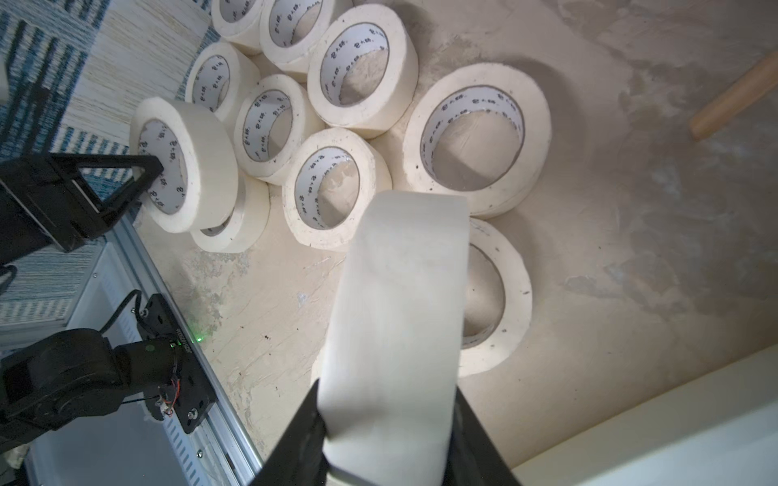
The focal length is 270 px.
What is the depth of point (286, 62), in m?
0.321
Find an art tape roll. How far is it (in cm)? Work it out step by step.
Location: (487, 86)
Edges: (414, 107), (543, 164)
Span in pixels = √((543 - 414)² + (164 - 107)²) = 141 px
True span ≈ 11.6 cm
Depth = focal length · true span / span in pixels = 270 · 11.6 / 141 = 22.2 cm
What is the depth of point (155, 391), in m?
0.422
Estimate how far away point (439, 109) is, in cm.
24.3
